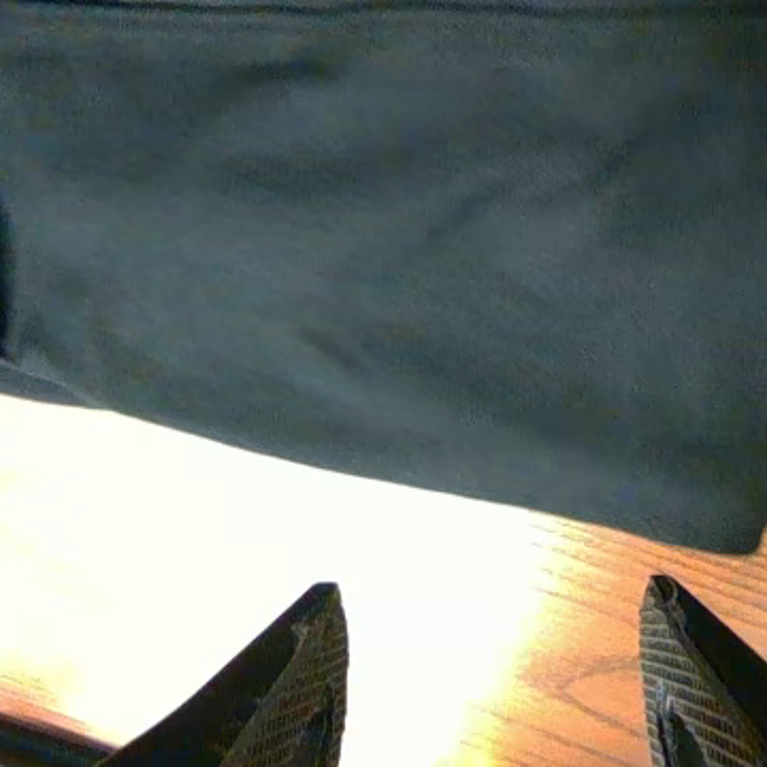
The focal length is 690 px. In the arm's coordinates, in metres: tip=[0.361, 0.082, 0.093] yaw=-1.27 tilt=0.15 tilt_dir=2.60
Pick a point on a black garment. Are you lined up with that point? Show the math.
Black garment: pixel (501, 252)
Spot straight below the gripper: (534, 315)
Offset right in the image ≈ -0.009 m
Offset up in the image ≈ 0.016 m
Image right, in the arm's axes = (cos(yaw), sin(yaw)) = (cos(-1.27), sin(-1.27)) = (0.296, -0.955)
Image up, in the arm's axes = (-sin(yaw), cos(yaw)) = (0.955, 0.296)
Move = offset right * image right + offset up * image up = -0.009 * (0.296, -0.955) + 0.016 * (0.955, 0.296) = (0.013, 0.013) m
Target = tip + move = (0.361, 0.082) + (0.013, 0.013) = (0.374, 0.095) m
Distance to move = sqrt(0.013^2 + 0.013^2) = 0.018 m
Lined up (within 0.02 m)? 0.018 < 0.02, so yes
